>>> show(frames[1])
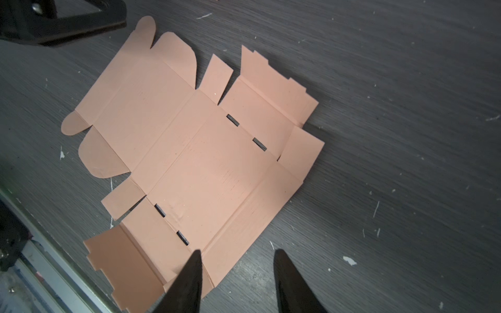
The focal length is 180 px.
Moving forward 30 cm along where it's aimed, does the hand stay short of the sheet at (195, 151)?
no
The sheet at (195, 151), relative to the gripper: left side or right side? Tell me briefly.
That's left.
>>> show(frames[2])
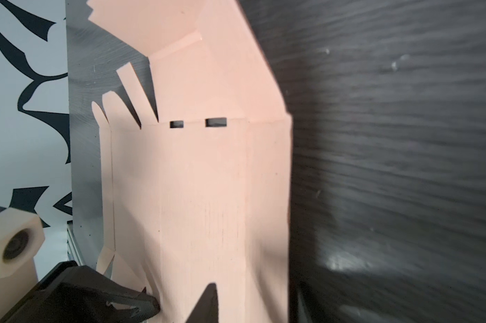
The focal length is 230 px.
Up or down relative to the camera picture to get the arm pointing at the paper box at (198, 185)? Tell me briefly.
Should be up.
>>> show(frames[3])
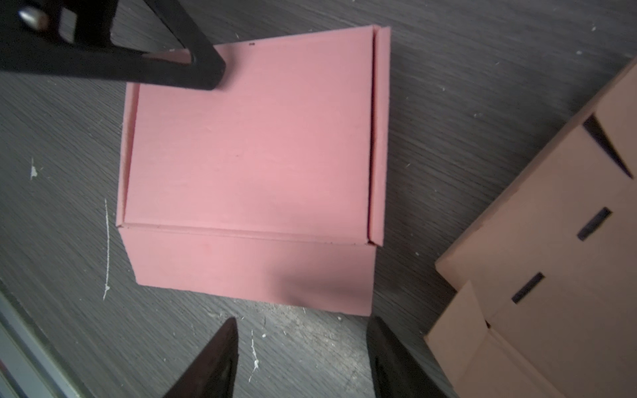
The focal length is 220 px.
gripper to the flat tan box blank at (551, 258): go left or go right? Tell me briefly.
Looks like right.
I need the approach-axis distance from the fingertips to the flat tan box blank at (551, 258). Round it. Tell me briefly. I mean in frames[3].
The flat tan box blank at (551, 258) is 3 cm ahead.
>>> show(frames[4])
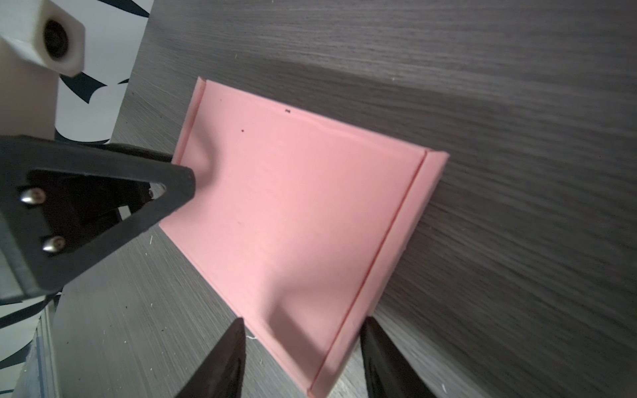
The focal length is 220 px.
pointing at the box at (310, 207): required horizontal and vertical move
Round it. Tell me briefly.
Move 0 cm to the right and 4 cm up.
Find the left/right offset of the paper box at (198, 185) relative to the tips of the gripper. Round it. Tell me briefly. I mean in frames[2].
For the paper box at (198, 185): 3 cm to the left.
